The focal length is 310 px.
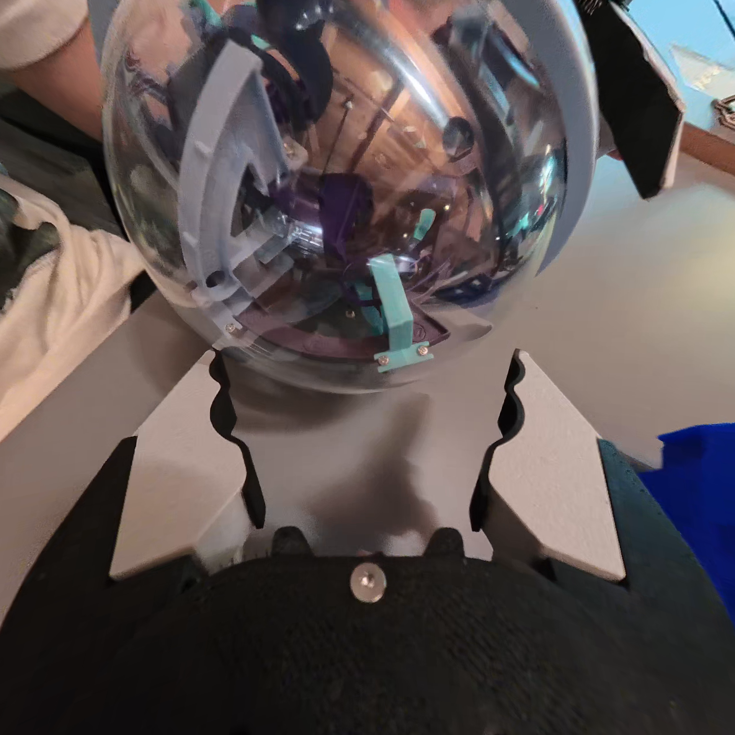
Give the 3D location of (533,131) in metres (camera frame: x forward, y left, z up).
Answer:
(0.082, -0.044, 0.063)

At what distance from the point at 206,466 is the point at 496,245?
0.100 metres

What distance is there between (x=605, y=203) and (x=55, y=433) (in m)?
0.500

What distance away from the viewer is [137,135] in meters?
0.075

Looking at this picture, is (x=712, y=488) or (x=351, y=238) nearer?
(x=351, y=238)

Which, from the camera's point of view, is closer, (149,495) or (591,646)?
(591,646)

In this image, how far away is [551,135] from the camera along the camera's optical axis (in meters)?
0.084

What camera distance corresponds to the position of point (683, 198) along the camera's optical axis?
0.380 m

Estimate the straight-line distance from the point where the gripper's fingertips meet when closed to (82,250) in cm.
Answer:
25.2

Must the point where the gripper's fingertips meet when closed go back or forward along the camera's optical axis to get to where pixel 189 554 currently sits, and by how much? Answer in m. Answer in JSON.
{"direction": "back", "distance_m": 0.095}

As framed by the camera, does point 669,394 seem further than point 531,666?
Yes

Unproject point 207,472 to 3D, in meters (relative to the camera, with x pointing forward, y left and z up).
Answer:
(0.072, 0.037, -0.024)

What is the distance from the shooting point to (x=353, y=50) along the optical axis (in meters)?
0.069

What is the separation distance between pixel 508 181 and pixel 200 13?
8.1cm

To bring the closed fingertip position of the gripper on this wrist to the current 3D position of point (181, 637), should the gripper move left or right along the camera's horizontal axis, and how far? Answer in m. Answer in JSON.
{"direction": "left", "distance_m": 0.026}

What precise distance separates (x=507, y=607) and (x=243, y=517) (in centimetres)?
5.4

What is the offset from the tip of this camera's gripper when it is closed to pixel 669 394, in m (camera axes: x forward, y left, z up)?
(0.086, -0.234, -0.035)

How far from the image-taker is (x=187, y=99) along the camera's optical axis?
67mm

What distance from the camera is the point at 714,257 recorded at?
337mm

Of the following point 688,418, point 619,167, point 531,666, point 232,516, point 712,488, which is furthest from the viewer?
point 619,167

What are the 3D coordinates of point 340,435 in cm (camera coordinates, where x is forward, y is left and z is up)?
(17.5, 1.5, -3.8)

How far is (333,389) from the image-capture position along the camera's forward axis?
11.7 centimetres

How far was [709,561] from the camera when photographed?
0.137 metres

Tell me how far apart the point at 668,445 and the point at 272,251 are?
0.235 metres

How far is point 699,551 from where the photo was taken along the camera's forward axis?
0.142 meters

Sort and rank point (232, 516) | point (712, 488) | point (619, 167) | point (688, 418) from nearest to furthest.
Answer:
point (232, 516), point (712, 488), point (688, 418), point (619, 167)

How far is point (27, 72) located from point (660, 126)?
34.9 cm
